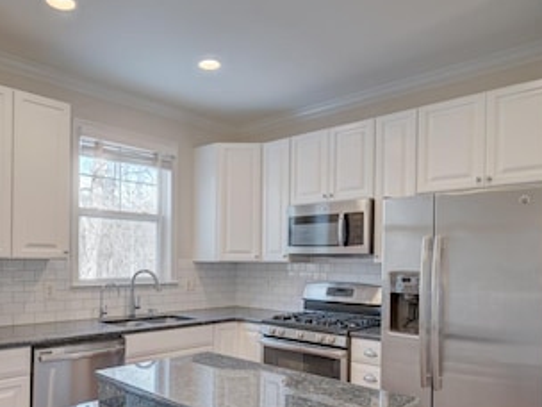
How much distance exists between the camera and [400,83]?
12.6 feet

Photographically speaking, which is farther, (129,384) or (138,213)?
(138,213)

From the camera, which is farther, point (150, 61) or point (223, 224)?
point (223, 224)

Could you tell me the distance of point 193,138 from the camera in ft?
14.9

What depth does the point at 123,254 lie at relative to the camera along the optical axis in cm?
388

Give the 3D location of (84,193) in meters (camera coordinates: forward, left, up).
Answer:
(3.67, 1.48, 0.06)

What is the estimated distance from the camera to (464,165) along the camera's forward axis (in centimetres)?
318

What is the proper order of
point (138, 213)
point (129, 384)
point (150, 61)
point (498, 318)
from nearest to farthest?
point (129, 384) < point (498, 318) < point (150, 61) < point (138, 213)

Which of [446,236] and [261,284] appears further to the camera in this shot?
[261,284]

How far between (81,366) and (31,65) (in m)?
2.10

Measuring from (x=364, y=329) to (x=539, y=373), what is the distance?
3.55 ft

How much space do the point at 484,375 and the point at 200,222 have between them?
104 inches

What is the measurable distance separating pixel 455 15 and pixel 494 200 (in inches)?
41.5

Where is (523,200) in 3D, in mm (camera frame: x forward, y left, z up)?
(2539, -1224, -12)

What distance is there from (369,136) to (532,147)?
3.51 feet

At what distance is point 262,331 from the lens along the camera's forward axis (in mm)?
3631

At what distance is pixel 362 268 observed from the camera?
3.88m

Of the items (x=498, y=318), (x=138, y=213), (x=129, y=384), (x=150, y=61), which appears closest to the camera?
(x=129, y=384)

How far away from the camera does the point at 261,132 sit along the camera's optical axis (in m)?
4.84

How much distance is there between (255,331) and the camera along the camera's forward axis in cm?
373

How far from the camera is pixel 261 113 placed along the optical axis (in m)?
4.60

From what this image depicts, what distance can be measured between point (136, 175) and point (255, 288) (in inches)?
61.7

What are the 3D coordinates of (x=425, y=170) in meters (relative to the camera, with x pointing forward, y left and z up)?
(3.35, -0.99, 0.19)
